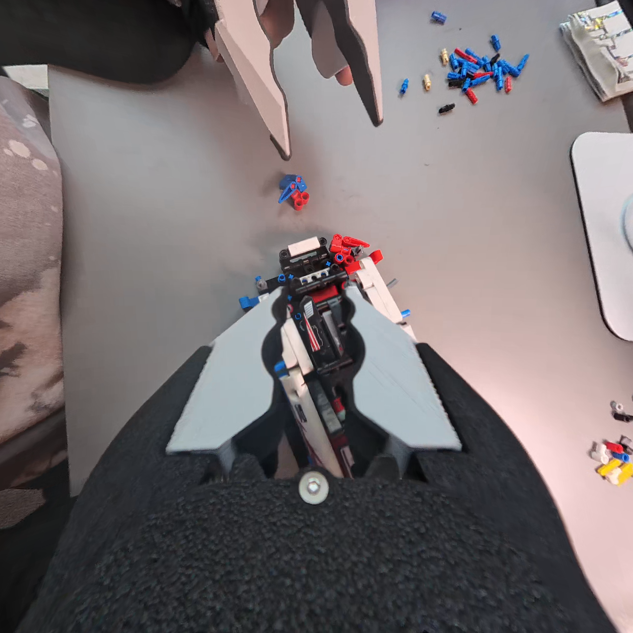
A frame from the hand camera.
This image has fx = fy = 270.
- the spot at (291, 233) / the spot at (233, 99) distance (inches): 5.2
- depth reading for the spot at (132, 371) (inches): 7.8
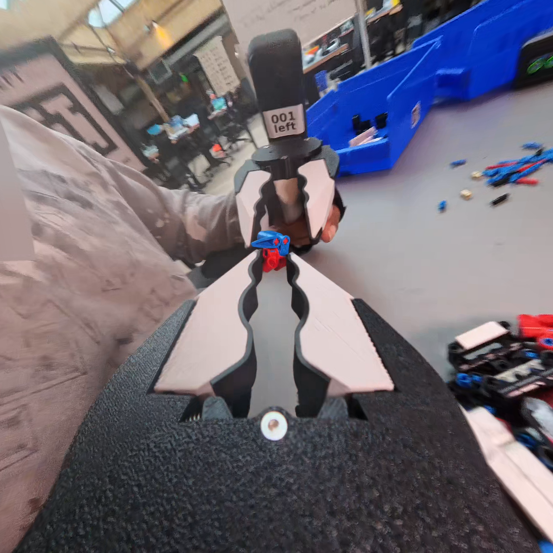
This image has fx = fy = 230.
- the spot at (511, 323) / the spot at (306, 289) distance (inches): 6.4
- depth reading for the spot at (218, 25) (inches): 169.1
